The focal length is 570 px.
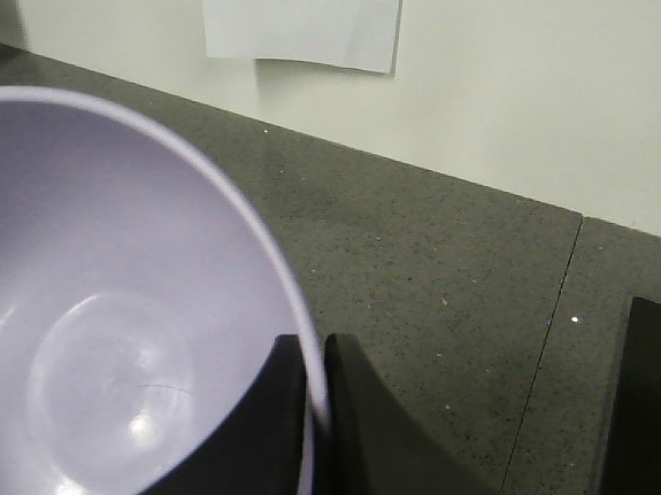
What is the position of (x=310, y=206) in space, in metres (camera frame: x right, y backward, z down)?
(-0.023, -0.646, -0.047)

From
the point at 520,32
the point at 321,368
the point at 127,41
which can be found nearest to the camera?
the point at 321,368

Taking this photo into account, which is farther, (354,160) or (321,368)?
(354,160)

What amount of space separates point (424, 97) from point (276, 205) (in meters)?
0.206

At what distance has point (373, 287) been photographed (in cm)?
55.4

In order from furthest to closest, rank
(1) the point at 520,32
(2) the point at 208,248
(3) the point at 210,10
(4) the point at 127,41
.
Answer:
(4) the point at 127,41
(3) the point at 210,10
(1) the point at 520,32
(2) the point at 208,248

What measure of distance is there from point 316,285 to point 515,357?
0.624ft

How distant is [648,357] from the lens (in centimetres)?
50.0

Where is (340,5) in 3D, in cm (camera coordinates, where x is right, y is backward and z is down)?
(1.0, -59.0, -25.2)

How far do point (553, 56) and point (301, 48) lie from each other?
0.860ft

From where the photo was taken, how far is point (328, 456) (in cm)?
9.7

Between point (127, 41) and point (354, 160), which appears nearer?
point (354, 160)

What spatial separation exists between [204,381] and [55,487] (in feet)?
0.167

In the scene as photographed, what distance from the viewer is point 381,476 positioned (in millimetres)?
70

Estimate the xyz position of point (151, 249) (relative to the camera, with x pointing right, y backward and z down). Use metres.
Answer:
(-0.049, -0.156, 0.001)

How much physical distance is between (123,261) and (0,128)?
49 mm

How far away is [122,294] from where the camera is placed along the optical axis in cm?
16.5

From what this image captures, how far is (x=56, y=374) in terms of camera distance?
0.546ft

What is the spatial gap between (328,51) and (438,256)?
0.258 meters

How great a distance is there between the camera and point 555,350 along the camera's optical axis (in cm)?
50.5

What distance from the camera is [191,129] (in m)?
0.765

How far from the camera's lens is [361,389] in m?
0.093

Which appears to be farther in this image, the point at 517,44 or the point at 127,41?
the point at 127,41
